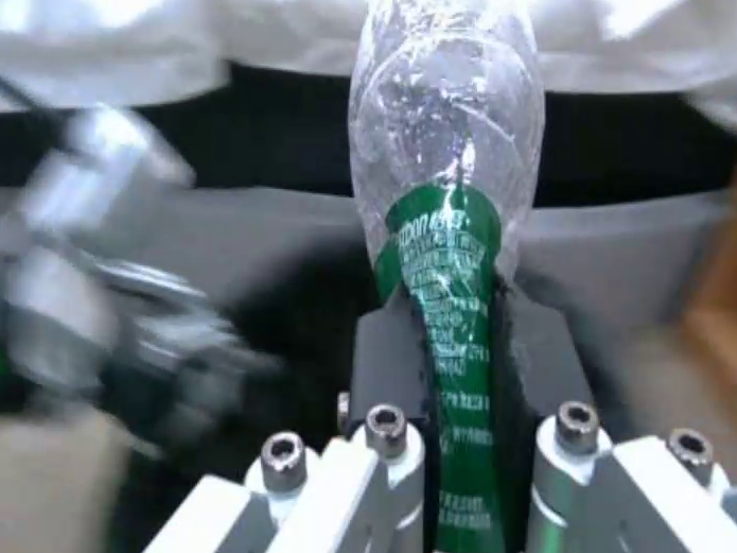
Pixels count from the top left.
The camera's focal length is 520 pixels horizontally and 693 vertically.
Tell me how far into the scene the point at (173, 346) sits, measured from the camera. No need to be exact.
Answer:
It's 23 cm away.
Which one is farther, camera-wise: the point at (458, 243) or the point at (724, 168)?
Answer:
The point at (724, 168) is more distant.
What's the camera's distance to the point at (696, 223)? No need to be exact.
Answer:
76 cm.
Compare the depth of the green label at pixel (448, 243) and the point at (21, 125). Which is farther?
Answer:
The point at (21, 125) is further.
